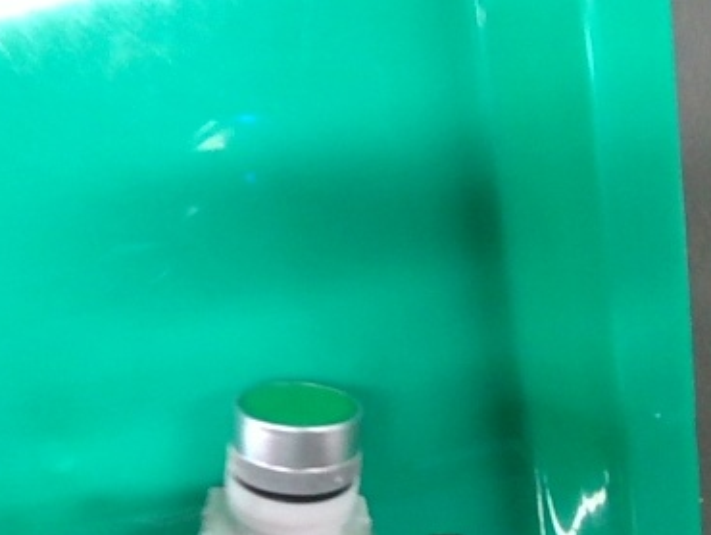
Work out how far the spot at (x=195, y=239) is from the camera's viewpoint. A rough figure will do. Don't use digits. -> One hundred fifty-seven millimetres.
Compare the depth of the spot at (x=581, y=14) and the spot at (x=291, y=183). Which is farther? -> The spot at (x=291, y=183).
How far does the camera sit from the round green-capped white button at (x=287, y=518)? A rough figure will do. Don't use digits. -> One hundred forty-five millimetres.
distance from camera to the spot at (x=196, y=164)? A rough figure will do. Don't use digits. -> One hundred fifty-four millimetres.
